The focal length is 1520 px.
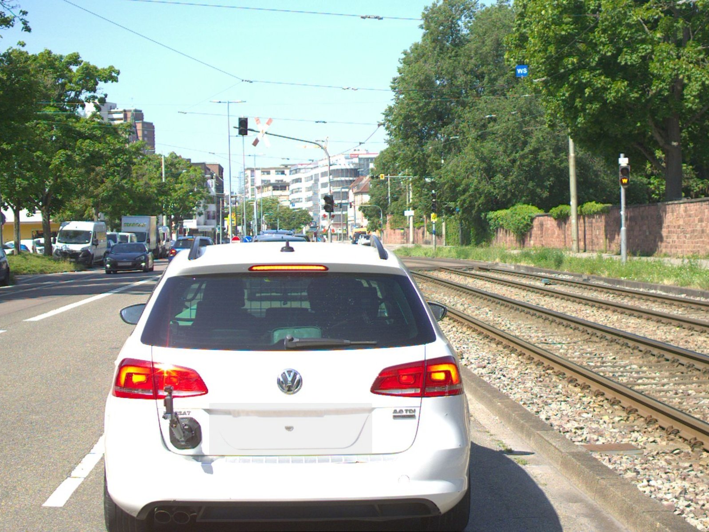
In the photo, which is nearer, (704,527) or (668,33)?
(704,527)

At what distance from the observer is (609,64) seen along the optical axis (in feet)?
195

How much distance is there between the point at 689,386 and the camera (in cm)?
1457

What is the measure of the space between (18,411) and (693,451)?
223 inches

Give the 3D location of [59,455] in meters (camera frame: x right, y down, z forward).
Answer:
(-1.99, 1.27, 10.23)

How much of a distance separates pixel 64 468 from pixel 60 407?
3.37 metres

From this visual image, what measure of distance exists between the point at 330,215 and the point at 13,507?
2234 inches

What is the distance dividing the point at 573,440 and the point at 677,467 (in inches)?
31.9

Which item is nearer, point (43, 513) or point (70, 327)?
point (43, 513)

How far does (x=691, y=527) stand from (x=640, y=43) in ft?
156

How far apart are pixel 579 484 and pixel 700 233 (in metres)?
45.1

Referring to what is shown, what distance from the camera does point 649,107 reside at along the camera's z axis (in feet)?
185

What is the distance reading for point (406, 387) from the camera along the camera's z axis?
6240mm

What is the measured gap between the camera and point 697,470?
30.7ft

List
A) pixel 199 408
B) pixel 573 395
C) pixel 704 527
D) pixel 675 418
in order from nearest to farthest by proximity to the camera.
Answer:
1. pixel 199 408
2. pixel 704 527
3. pixel 675 418
4. pixel 573 395

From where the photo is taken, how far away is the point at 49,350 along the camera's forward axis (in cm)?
1904

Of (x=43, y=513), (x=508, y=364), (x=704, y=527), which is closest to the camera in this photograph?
(x=704, y=527)

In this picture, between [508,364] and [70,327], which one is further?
[70,327]

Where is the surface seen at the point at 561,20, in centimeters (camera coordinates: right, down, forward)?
(734, -866, 5396)

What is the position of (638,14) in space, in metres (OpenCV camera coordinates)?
(9.78, -8.60, 52.27)

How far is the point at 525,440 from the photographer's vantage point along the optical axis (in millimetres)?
10969

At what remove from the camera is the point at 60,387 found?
47.8 feet

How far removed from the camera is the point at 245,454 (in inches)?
245
